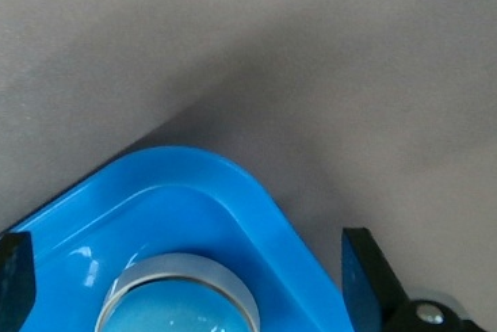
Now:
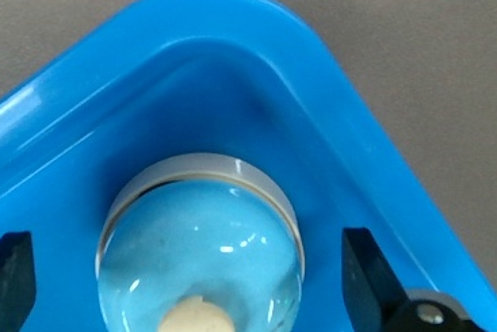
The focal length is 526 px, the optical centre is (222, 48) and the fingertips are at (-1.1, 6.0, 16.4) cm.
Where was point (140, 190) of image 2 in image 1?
[133, 283]
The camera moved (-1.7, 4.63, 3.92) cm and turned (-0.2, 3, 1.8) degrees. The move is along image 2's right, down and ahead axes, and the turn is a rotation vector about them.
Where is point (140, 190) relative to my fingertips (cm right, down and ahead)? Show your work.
Same point in image 1: (133, 283)
Lens distortion: small
Without the rotation = (133, 283) rotated by (0.2, -3, -1.8) degrees = (112, 286)
Parallax in y = 286 - 190 = 96 px
Pixels from centre = 286 - 48 = 238 px
Depth = (focal length * move down - pixels from centre * move ahead) / parallax = (526 * 4.63 - 238 * 3.92) / 96 = (2435.38 - 932.96) / 96 = 1502.42 / 96 = 15.7 cm
Right of the camera = (x - centre x) * depth / focal length = (140 - 222) * 15.7 / 526 = -2.4 cm
Down from the camera = (y - centre y) * depth / focal length = (190 - 48) * 15.7 / 526 = 4.2 cm
Offset = (right, down, depth) - fingertips = (-2.4, 4.2, 15.7) - (-1.1, 6.0, 16.4) = (-1.3, -1.8, -0.7) cm
Is that point where the fingertips would close? maybe
